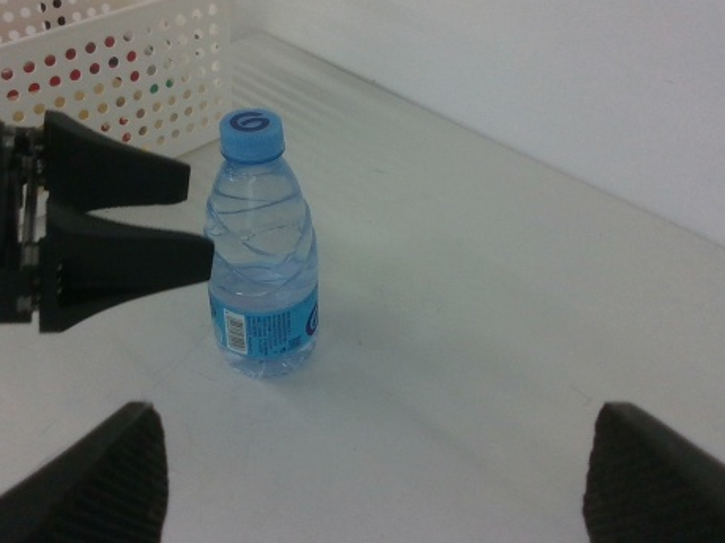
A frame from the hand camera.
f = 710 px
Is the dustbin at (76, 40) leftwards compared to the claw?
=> yes
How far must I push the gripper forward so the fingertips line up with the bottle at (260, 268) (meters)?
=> ~0.251 meters
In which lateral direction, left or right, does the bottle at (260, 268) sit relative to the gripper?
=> left
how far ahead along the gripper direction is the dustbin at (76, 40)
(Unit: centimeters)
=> ~40.4 centimeters
